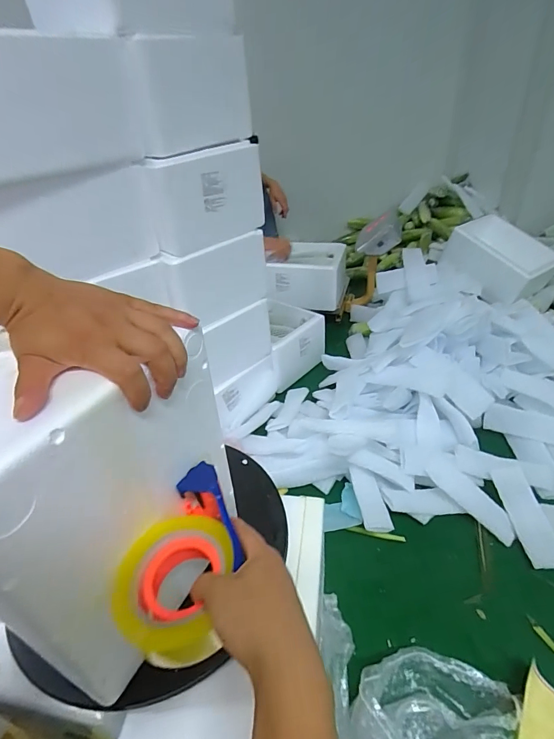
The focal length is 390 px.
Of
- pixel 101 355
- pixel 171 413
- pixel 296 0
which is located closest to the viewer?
pixel 101 355

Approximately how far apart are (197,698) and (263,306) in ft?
2.688

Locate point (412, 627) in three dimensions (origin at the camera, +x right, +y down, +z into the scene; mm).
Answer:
(248, 474, 712)

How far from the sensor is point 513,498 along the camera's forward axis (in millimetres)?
873

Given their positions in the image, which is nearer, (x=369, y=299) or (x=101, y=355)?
(x=101, y=355)

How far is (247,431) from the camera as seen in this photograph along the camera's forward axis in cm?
108.7

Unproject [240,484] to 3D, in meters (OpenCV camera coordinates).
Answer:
(-0.062, 0.193, 0.652)

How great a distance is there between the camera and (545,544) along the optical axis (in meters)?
0.796

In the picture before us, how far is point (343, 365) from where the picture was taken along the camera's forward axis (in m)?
1.238

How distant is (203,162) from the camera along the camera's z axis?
0.778 metres

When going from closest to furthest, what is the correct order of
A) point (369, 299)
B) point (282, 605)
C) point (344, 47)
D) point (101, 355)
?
point (282, 605), point (101, 355), point (344, 47), point (369, 299)

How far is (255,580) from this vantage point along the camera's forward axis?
0.302 meters

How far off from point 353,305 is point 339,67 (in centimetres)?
79.1

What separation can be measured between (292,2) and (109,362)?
668mm

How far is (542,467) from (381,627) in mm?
546

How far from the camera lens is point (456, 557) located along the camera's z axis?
2.615 feet

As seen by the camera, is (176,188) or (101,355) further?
(176,188)

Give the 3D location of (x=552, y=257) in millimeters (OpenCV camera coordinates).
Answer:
(1024, -417, 1442)

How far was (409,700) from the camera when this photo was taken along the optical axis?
610mm

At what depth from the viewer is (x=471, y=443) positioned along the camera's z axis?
95.1 centimetres

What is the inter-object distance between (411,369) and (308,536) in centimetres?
58.6

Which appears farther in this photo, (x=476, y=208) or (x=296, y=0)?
(x=476, y=208)

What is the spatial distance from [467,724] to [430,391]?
0.624 metres
